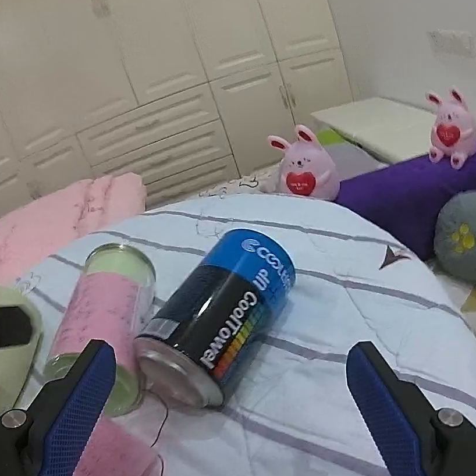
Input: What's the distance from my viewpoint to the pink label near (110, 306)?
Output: 23.7 cm
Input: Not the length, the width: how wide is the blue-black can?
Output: 5.6 cm
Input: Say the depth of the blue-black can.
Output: 18.7 cm
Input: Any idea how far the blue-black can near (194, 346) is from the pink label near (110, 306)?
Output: 8.1 cm
